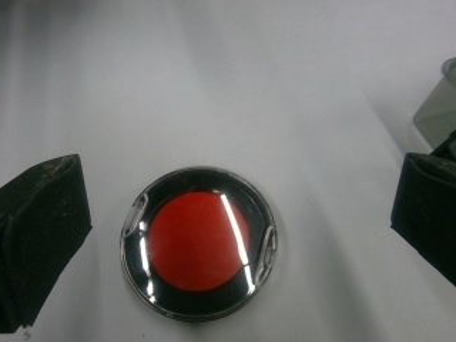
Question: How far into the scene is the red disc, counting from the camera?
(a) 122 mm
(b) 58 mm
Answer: a

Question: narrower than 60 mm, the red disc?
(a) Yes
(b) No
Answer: a

